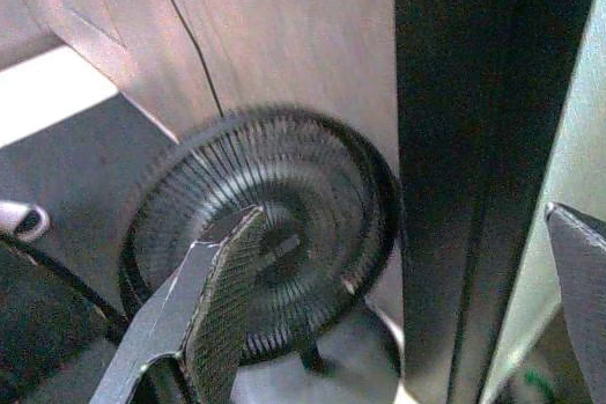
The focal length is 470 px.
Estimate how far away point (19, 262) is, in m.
0.324
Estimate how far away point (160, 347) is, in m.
0.068
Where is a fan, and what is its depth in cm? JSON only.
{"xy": [322, 182], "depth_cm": 55.4}
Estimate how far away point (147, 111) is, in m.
1.383
